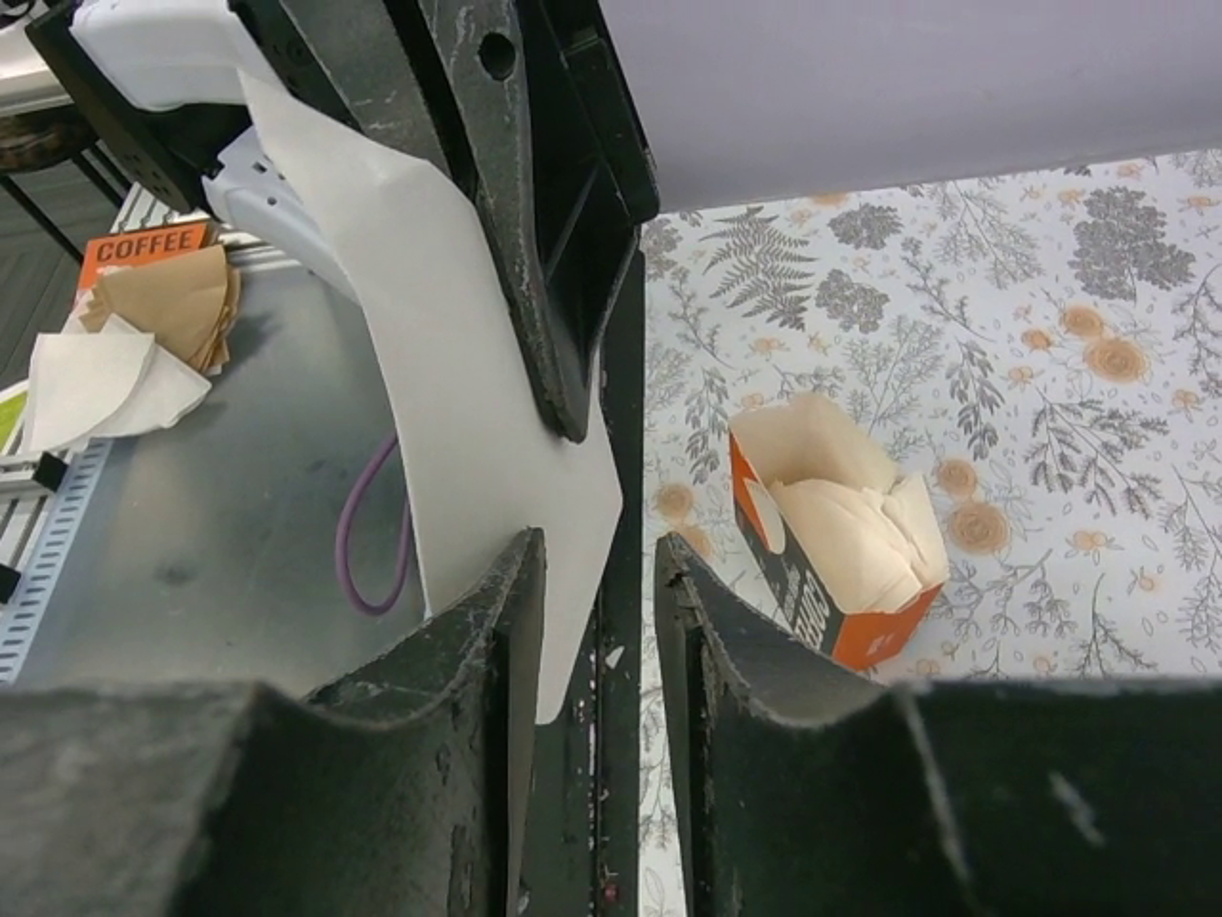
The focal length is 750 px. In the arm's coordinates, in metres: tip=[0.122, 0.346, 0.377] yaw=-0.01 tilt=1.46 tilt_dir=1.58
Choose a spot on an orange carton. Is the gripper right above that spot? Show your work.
Orange carton: at (821, 495)
Going straight down, the gripper lands at: (697, 811)
Error right in the image ≈ 0.091 m
Error up in the image ≈ 0.160 m
Image right, in the arm's axes = (cos(yaw), sin(yaw)) = (cos(-0.01), sin(-0.01)) = (1.000, -0.010)
Image up, in the arm's axes = (-sin(yaw), cos(yaw)) = (0.010, 1.000)
Move = error right · image right + error up · image up = 0.091 · (1.000, -0.010) + 0.160 · (0.010, 1.000) = (0.093, 0.159) m
Target = tip + move = (0.122, 0.346) + (0.093, 0.159) = (0.215, 0.505) m
Length of the move = √(0.093² + 0.159²) = 0.184 m
Lined up (within 0.02 m)? 0.184 ≥ 0.02, so no
